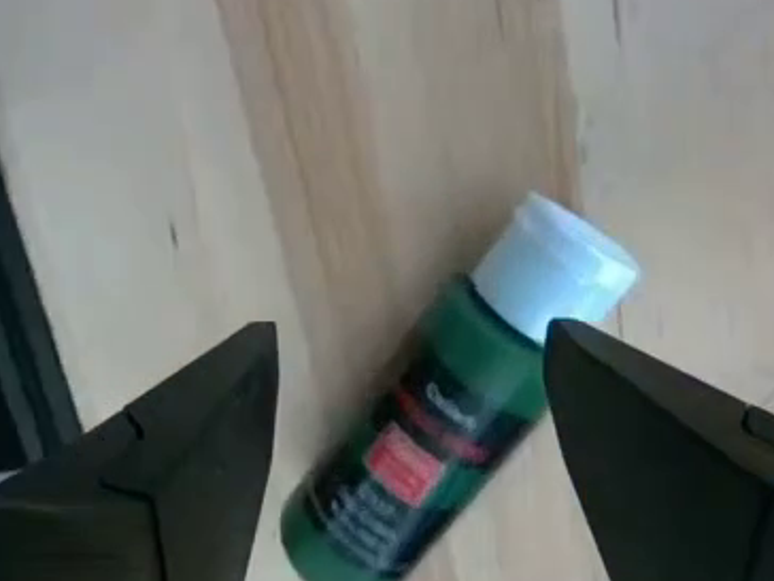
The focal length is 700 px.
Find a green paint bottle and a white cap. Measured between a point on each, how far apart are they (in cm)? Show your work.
Green paint bottle: pixel (419, 437), depth ≈ 14.0 cm
White cap: pixel (558, 267), depth ≈ 13.0 cm
Offset across the image ≈ 4.3 cm
Depth offset = 14.0 − 13.0 = 1.0 cm
Distance = √(offset across the image² + depth offset²) = √(4.3² + 1.0²) = 4.4 cm
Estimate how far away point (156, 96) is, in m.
0.17
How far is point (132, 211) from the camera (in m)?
0.17
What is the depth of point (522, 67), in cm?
14.9
